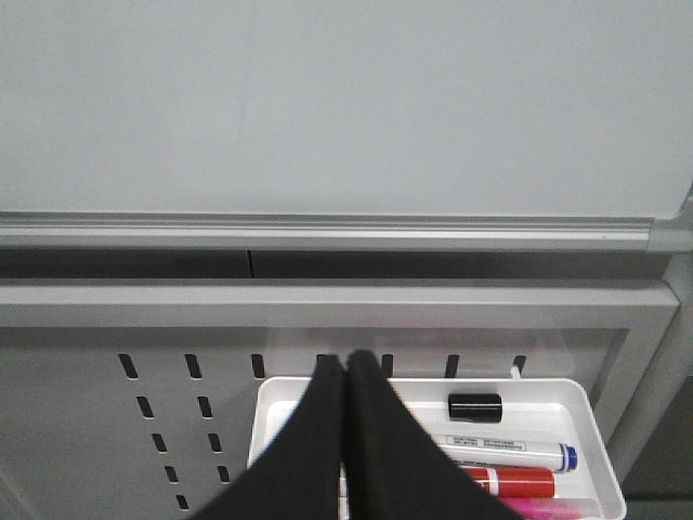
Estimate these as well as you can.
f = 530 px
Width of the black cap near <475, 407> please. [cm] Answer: approximately 1.8cm
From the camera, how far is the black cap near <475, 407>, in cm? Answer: approximately 32.2cm
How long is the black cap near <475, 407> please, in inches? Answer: approximately 1.2in
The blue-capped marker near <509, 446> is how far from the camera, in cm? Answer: approximately 30.4cm
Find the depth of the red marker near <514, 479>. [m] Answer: approximately 0.286m
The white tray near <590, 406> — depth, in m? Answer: approximately 0.311m
